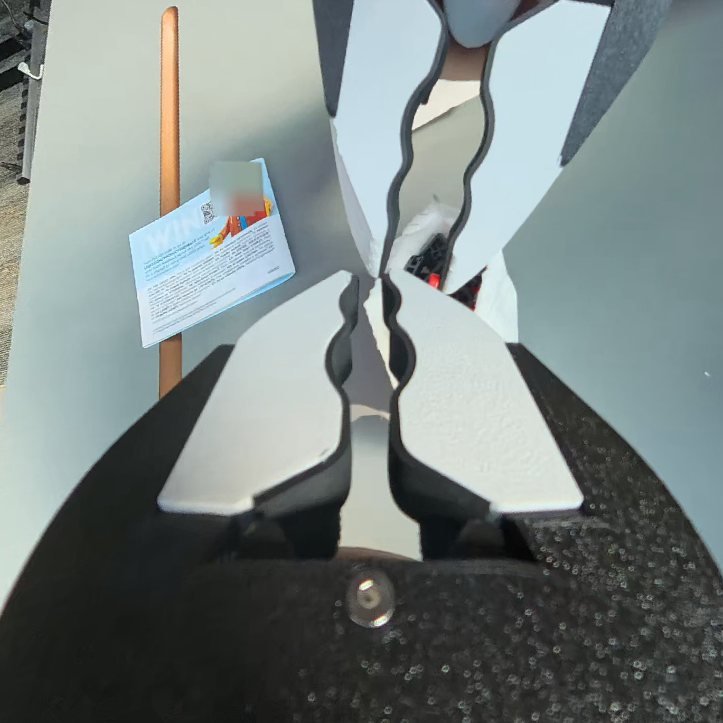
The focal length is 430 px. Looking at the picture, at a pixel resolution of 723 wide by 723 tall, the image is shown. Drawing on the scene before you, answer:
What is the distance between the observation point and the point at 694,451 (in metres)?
0.21

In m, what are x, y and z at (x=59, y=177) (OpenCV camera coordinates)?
(-0.289, -0.180, 0.396)

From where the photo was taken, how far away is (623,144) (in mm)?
230

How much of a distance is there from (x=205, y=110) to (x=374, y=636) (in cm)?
41.0

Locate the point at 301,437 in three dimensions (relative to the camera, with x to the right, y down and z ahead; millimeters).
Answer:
(-10, 12, 77)

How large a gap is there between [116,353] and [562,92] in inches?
13.50

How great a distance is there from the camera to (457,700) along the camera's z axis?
0.155 feet

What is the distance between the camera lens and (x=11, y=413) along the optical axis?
14.43 inches

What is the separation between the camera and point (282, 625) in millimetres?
52

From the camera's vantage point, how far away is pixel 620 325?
222mm

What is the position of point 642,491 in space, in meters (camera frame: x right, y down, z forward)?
(0.043, 0.019, 0.067)

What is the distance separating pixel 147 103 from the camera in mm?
372

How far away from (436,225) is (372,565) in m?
0.16

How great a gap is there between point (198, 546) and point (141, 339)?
1.010ft

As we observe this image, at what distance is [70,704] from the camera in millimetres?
48

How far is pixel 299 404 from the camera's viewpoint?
0.08 m

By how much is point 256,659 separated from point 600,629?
0.123 feet
